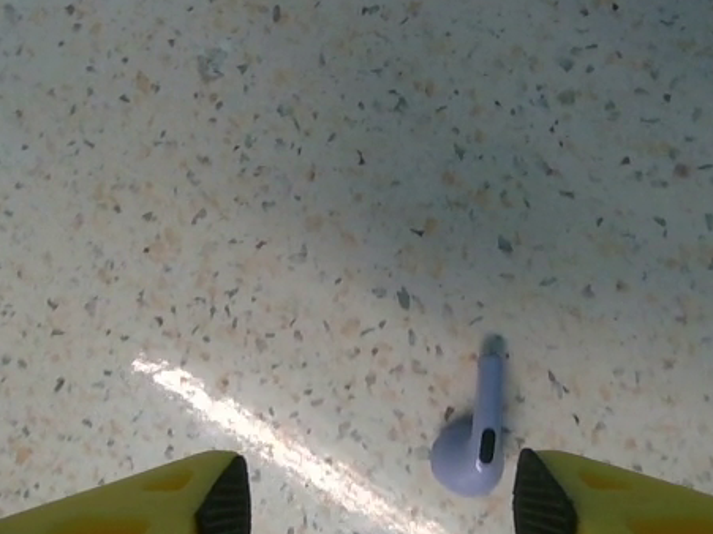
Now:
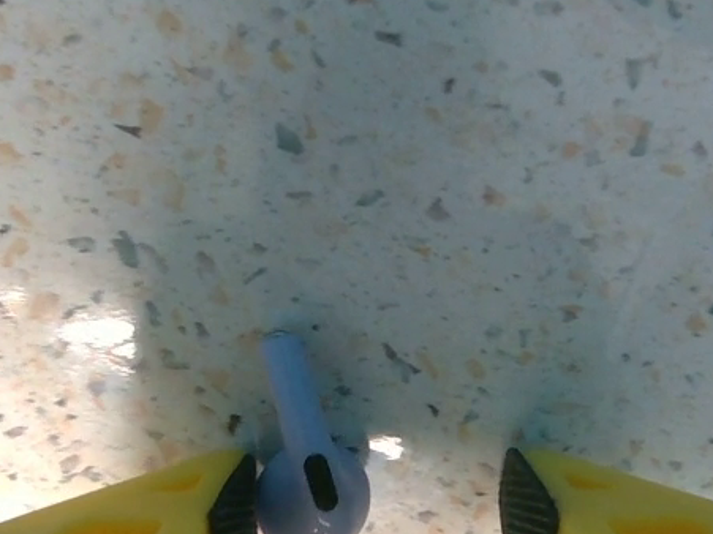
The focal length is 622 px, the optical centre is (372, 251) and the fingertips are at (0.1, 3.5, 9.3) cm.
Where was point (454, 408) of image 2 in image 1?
[590, 419]
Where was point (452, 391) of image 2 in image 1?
[589, 407]
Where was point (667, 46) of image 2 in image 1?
out of view
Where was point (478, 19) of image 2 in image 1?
[618, 187]
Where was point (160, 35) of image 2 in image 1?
[442, 184]
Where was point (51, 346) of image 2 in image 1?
[349, 351]
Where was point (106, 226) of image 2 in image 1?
[395, 284]
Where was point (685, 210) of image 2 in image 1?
out of view
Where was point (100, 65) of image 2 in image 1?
[407, 197]
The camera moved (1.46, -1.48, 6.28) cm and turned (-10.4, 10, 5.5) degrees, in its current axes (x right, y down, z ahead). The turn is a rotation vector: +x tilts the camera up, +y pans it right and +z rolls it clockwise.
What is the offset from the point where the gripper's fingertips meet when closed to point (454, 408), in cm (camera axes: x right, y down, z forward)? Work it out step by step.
Match in image 1: (590, 419)
Lens distortion: small
Corrected for the turn = (590, 419) rotated by (10.4, -10, -5.5) degrees = (478, 283)
Disparity in y = 283 - 408 = -125 px
Pixels from centre = 283 - 251 = 32 px
Depth = (focal length * move down - pixels from centre * move ahead) / disparity = (622 * (-1.48) - 32 * 6.28) / (-125) = (-920.56 - 200.96) / (-125) = -1121.52 / (-125) = 9.0 cm
Right of the camera = (x - centre x) * depth / focal length = (454 - 372) * 9.0 / 622 = 1.2 cm
Down from the camera = (y - centre y) * depth / focal length = (408 - 251) * 9.0 / 622 = 2.3 cm
Offset = (right, down, depth) - fingertips = (1.2, 2.3, 9.0) - (0.1, 3.5, 9.3) = (1.1, -1.2, -0.3) cm
Between the fingers? maybe
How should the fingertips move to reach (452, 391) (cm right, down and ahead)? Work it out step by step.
Match in image 1: (589, 407)
Lens distortion: small
Corrected for the turn = (589, 407) rotated by (10.4, -10, -5.5) degrees = (477, 272)
Disparity in y = 272 - 391 = -119 px
Pixels from centre = 272 - 251 = 21 px
Depth = (focal length * move down - pixels from centre * move ahead) / disparity = (622 * (-1.48) - 21 * 6.28) / (-119) = (-920.56 - 131.88) / (-119) = -1052.44 / (-119) = 8.8 cm
Right of the camera = (x - centre x) * depth / focal length = (452 - 372) * 8.8 / 622 = 1.1 cm
Down from the camera = (y - centre y) * depth / focal length = (391 - 251) * 8.8 / 622 = 2.0 cm
Offset = (right, down, depth) - fingertips = (1.1, 2.0, 8.8) - (0.1, 3.5, 9.3) = (1.0, -1.5, -0.5) cm
Between the fingers? maybe
